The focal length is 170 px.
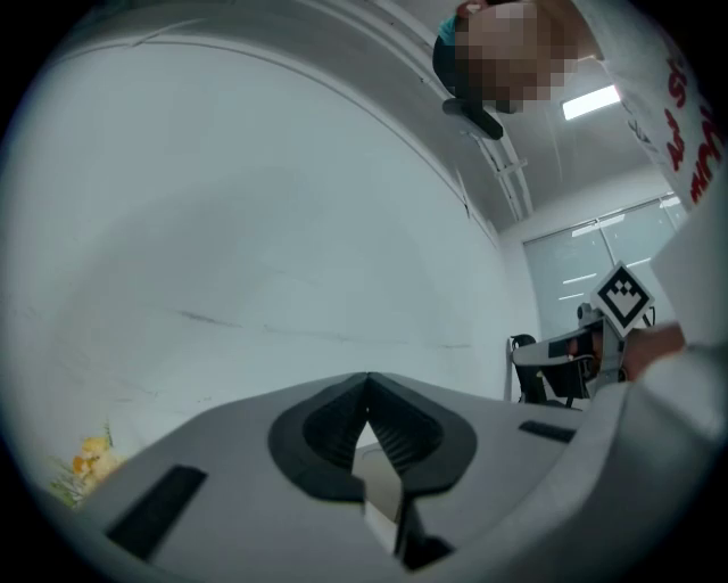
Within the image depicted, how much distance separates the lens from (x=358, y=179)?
1.361 feet

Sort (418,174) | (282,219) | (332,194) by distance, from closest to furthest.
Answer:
(282,219)
(332,194)
(418,174)

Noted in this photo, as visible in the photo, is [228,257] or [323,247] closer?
[228,257]

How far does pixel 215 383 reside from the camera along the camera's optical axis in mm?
167

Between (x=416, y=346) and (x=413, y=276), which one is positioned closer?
(x=416, y=346)

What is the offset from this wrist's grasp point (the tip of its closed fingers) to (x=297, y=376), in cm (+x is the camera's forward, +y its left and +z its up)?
(12.5, 10.9, -7.5)

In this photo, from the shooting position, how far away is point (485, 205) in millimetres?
1845

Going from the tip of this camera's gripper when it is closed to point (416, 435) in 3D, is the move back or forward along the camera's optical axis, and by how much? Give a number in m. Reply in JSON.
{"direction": "back", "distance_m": 0.047}

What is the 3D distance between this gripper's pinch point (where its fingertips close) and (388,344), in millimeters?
257

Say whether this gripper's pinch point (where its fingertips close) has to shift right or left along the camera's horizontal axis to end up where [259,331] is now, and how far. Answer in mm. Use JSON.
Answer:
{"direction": "left", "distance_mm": 156}

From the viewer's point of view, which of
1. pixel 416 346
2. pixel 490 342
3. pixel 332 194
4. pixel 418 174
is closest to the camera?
pixel 332 194

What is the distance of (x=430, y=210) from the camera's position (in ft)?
2.128

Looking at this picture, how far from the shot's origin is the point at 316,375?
0.829ft

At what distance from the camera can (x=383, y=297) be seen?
374 mm

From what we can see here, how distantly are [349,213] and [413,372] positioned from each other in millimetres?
404

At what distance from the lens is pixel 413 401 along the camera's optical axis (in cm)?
7.1

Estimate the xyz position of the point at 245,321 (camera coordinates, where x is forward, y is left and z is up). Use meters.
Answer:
(0.210, 0.165, -0.042)

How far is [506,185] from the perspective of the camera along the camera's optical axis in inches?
50.14

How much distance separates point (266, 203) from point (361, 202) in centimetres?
22.5

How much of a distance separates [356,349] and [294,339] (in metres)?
0.116

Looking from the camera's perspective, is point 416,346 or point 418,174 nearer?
point 416,346

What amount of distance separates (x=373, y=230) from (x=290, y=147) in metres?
0.279

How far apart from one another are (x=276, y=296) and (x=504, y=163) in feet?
6.611

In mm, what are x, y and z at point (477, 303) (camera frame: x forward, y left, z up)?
(775, -567, -61)

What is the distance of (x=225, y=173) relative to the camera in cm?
21.8

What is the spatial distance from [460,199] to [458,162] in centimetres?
82.7

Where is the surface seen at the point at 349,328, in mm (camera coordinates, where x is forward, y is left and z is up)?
(308, 26, -67)
